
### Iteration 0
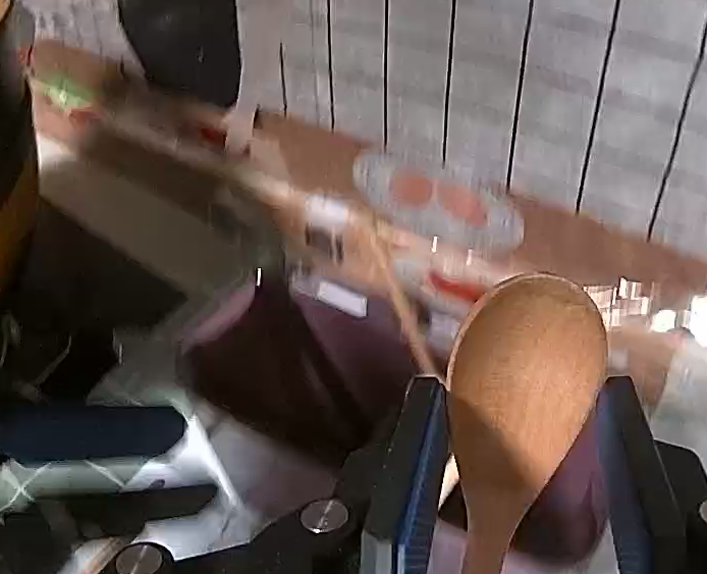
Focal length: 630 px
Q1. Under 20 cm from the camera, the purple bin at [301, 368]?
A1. nope

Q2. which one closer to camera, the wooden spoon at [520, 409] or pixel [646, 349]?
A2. the wooden spoon at [520, 409]

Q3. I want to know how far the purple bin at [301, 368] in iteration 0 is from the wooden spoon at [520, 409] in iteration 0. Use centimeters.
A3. roughly 23.5 cm

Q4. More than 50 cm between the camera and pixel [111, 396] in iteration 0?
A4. nope


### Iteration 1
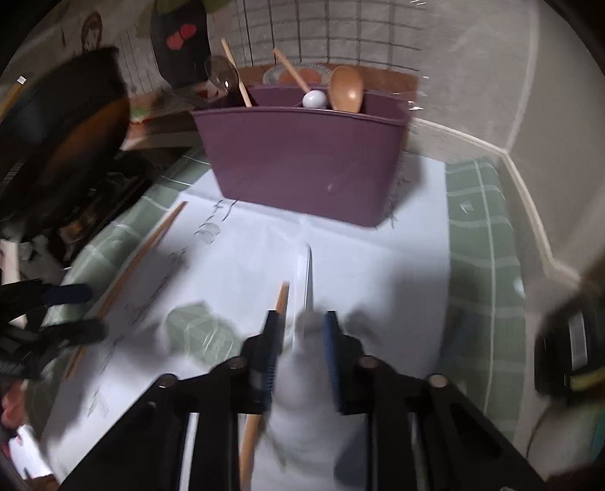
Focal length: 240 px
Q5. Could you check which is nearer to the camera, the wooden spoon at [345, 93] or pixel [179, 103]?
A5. the wooden spoon at [345, 93]

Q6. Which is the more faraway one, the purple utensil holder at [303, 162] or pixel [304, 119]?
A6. the purple utensil holder at [303, 162]

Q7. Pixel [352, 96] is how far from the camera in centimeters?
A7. roughly 17.3 cm

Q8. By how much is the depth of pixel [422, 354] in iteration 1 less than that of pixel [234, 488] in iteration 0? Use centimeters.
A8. 17.9 cm


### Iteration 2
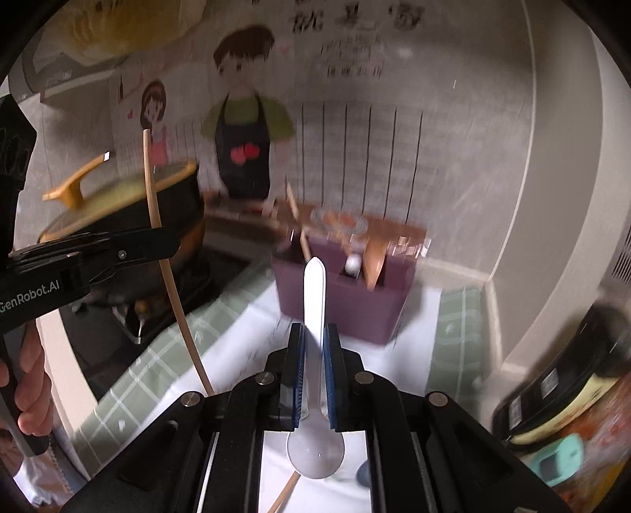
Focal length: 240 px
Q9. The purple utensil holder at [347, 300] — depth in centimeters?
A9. roughly 29.8 cm

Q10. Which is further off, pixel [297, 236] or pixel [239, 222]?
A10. pixel [239, 222]

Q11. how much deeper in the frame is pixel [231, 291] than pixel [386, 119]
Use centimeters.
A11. roughly 9.4 cm

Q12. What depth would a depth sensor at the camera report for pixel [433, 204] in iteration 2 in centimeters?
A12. roughly 35.5 cm

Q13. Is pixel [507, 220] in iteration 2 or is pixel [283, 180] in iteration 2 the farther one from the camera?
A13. pixel [283, 180] in iteration 2

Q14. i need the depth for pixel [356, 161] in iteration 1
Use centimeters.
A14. roughly 15.6 cm

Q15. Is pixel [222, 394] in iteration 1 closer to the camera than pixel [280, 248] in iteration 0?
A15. yep

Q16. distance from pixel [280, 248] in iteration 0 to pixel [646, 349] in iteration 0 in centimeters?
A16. roughly 26.7 cm

